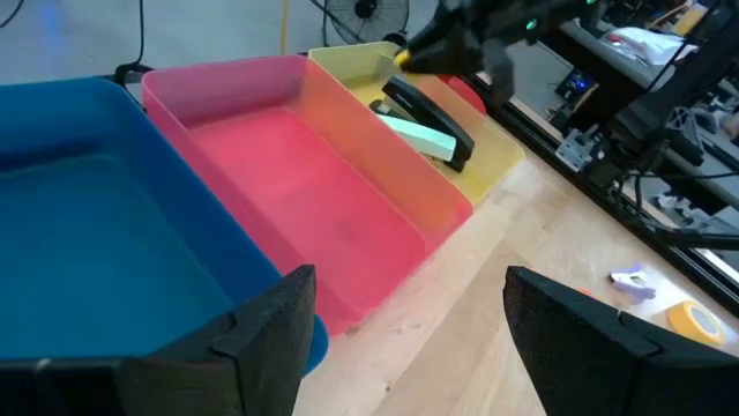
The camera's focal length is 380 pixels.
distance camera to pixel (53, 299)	9.0 inches
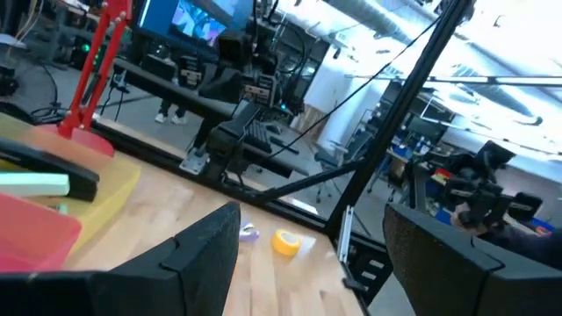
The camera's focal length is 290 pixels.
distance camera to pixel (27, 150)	16.3 inches
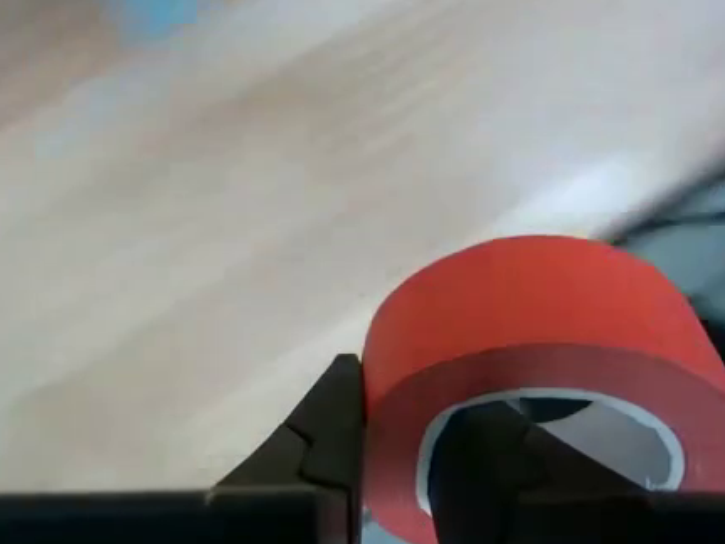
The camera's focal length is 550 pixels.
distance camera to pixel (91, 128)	5.3 inches
